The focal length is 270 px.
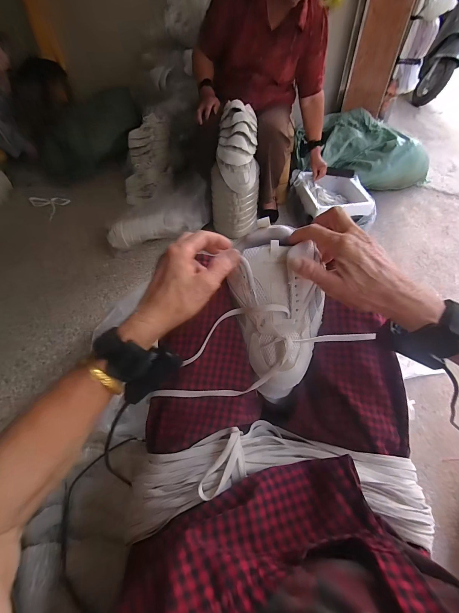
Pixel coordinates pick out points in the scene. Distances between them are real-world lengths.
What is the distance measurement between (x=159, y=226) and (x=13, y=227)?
78.7cm

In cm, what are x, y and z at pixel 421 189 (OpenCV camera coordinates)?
(111.6, -67.9, 155.4)

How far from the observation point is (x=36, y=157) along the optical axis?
1805 mm

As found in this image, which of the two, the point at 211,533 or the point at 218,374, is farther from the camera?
the point at 218,374

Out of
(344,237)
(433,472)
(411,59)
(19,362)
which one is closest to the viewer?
(344,237)

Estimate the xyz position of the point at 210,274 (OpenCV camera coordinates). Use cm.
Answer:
(-2.1, -3.4, 28.8)

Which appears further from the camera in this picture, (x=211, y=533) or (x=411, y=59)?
(x=411, y=59)

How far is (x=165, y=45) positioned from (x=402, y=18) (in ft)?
3.886

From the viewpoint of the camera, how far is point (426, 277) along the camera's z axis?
1129 millimetres

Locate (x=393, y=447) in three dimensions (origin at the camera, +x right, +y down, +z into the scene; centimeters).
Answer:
(19.9, 17.1, 32.4)

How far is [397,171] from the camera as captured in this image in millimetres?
1305

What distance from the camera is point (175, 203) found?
49.55 inches

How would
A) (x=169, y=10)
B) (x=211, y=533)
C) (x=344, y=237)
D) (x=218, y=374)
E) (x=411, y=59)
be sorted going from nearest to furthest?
(x=211, y=533), (x=344, y=237), (x=218, y=374), (x=169, y=10), (x=411, y=59)

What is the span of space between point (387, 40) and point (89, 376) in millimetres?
2045

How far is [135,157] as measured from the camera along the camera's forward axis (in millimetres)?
1458

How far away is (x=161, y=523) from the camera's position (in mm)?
292

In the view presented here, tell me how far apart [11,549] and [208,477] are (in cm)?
17.1

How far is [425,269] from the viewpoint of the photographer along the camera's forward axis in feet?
3.792

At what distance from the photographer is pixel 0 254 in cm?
121.5

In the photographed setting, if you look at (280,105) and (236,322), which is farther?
(280,105)

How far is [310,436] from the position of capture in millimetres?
348

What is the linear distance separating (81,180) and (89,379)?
174.1cm

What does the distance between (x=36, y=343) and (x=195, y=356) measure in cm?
84.5
